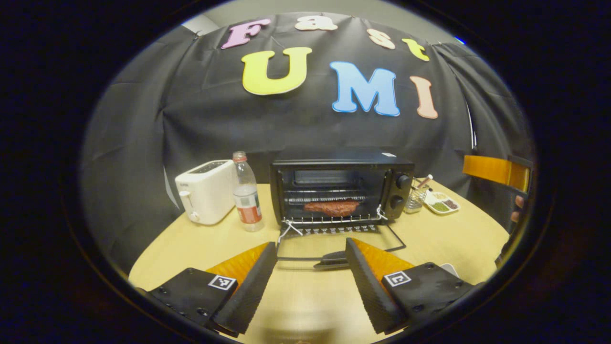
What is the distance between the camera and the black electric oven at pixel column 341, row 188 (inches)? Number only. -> 19.8
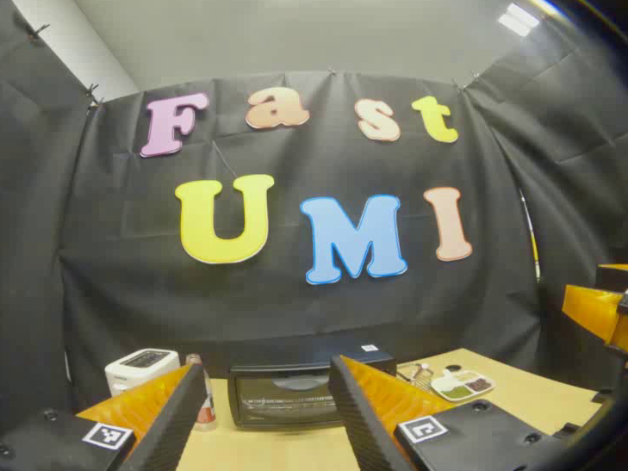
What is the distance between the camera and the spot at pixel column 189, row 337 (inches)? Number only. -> 29.9
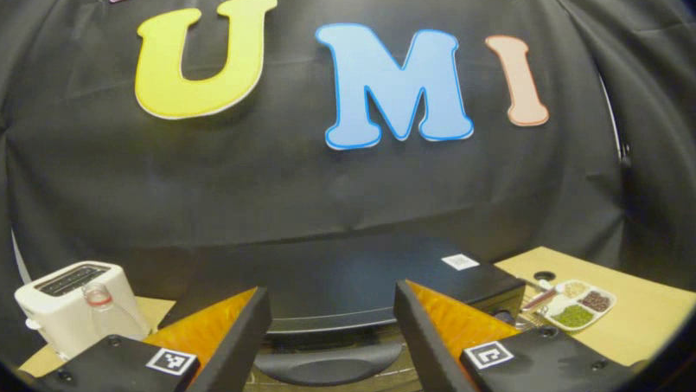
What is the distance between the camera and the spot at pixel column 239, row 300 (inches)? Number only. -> 5.1
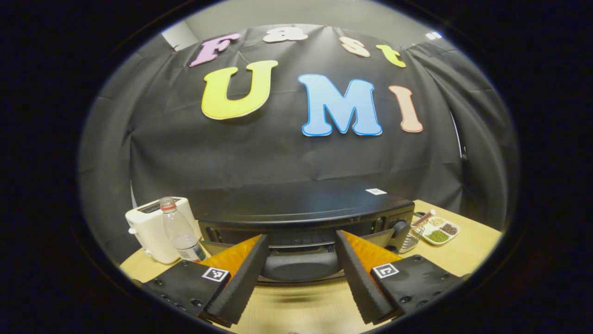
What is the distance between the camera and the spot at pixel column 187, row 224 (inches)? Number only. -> 7.8
